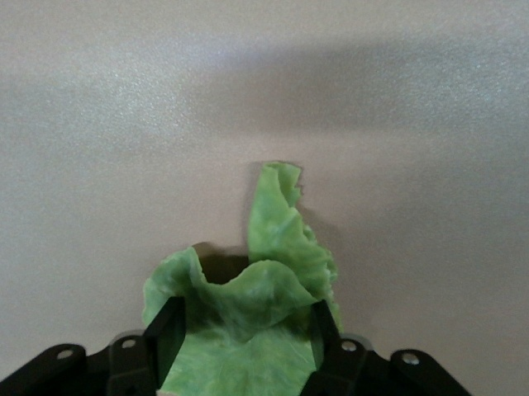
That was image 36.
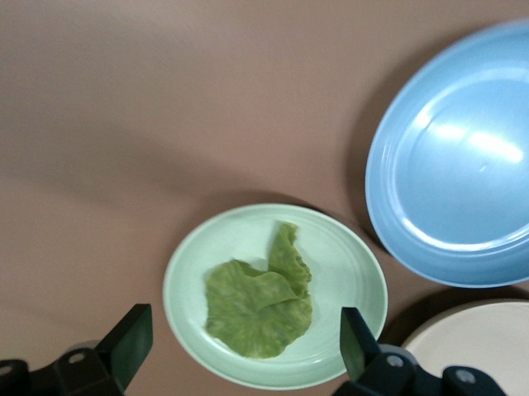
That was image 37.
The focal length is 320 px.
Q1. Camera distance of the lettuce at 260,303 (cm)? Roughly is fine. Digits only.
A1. 29

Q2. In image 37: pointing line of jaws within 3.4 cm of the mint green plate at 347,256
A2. no

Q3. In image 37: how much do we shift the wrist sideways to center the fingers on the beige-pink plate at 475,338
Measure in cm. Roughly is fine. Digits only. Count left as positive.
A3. -21

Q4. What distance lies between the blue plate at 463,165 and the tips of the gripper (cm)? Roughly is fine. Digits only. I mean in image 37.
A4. 21

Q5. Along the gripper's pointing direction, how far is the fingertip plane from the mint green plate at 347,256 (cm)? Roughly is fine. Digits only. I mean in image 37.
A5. 11

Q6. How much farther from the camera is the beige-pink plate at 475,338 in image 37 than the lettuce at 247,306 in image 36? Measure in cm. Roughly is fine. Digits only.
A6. 18

